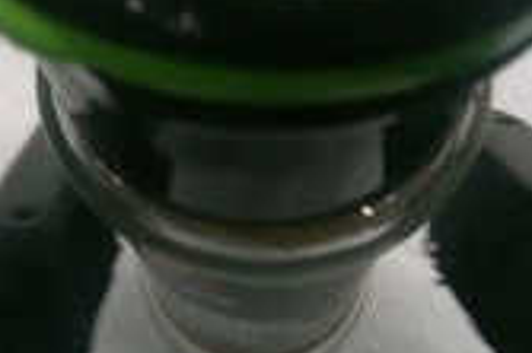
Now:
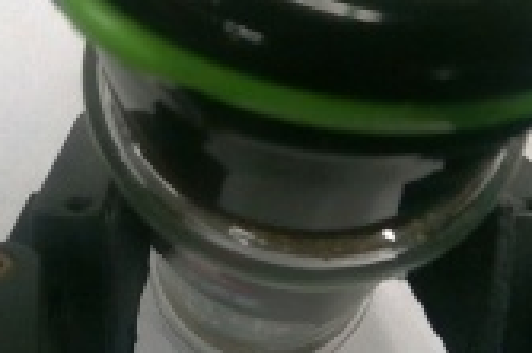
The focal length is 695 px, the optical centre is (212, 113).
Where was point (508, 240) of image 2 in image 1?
on the gripper
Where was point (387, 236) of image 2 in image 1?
on the gripper
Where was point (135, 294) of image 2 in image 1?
on the gripper
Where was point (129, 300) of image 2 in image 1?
on the gripper
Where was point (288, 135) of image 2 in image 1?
on the gripper
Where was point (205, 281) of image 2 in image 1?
on the gripper
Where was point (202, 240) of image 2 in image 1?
on the gripper
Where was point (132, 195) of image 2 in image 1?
on the gripper
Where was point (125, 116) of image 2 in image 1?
on the gripper
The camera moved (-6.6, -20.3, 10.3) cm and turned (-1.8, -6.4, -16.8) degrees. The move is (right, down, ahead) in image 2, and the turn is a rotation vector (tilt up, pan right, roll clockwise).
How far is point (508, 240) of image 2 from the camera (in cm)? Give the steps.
In image 1: it moves with the camera, so can't triangulate
Depth by eye ≈ 7.2 cm
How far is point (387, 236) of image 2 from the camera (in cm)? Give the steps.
In image 1: it moves with the camera, so can't triangulate
Depth by eye ≈ 6.4 cm
